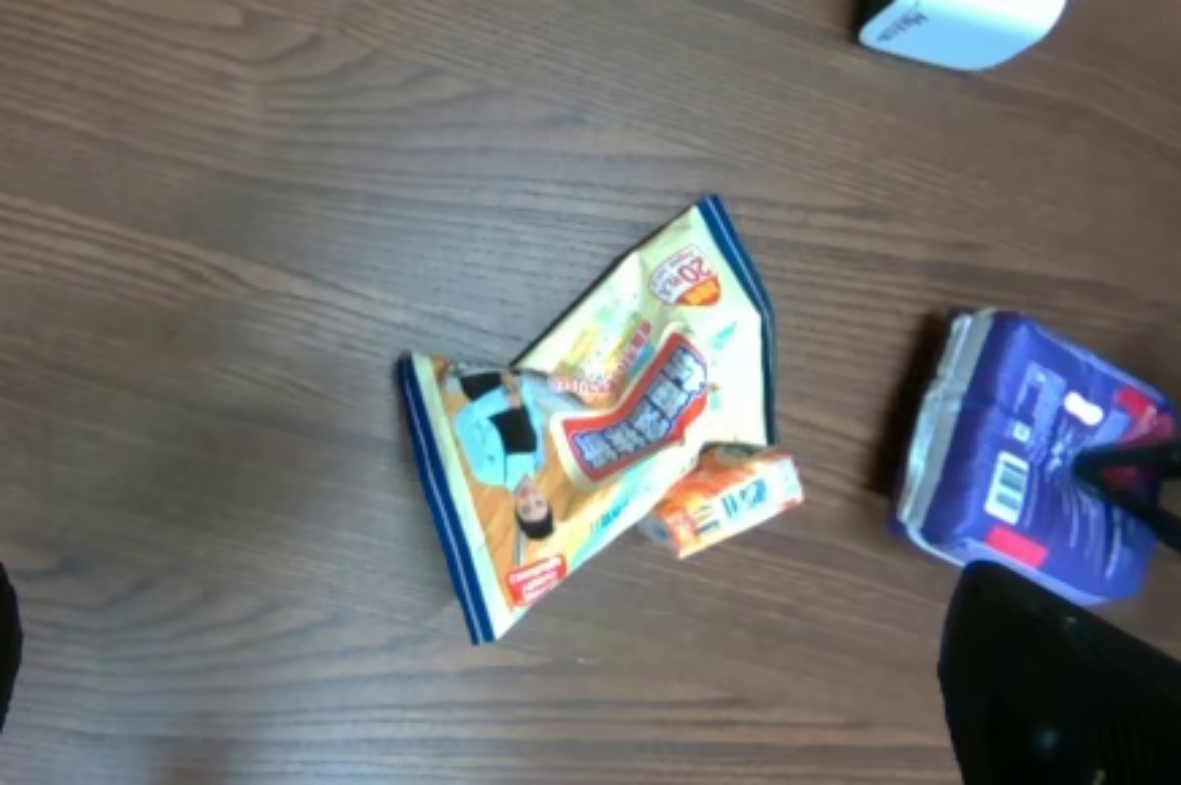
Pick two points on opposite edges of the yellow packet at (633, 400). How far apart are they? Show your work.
True span ≈ 19.9 cm
Edges: (431, 508), (773, 326)
Span in the image = √((773 - 431)² + (508 - 326)²) = 387 px
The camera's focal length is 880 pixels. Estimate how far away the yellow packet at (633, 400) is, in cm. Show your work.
Depth = focal length · true span / span in the image = 880 · 19.9 / 387 = 45.3 cm
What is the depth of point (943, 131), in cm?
51.4
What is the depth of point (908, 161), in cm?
50.9
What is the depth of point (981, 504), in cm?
44.1
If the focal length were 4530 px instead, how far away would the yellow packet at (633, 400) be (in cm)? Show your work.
Depth = focal length · true span / span in the image = 4530 · 19.9 / 387 = 232.9 cm
